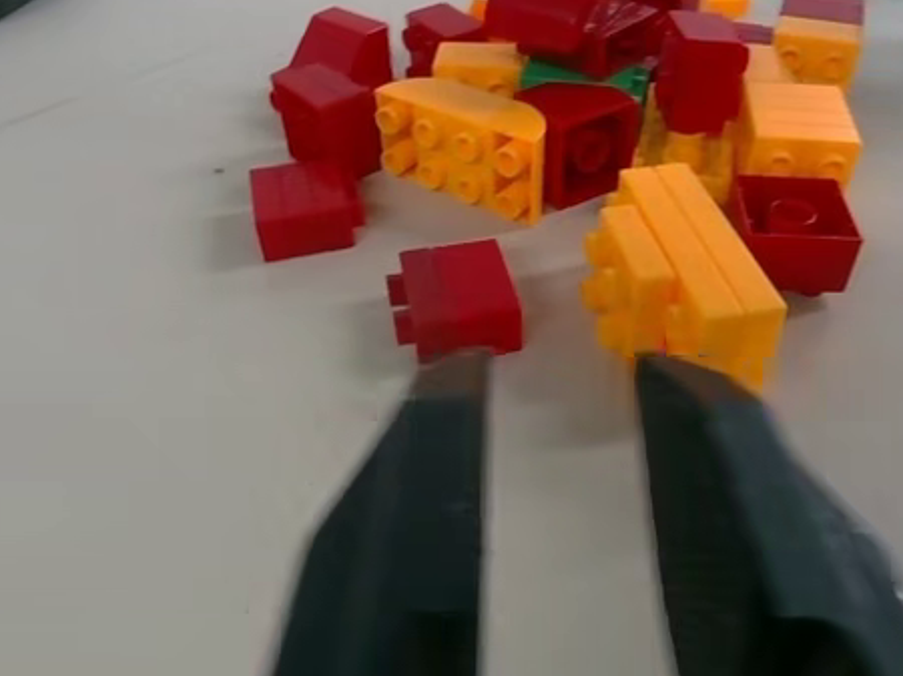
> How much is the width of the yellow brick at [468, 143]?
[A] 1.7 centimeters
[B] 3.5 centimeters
[B] 3.5 centimeters
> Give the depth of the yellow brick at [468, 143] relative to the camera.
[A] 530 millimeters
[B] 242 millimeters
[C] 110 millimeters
[B] 242 millimeters
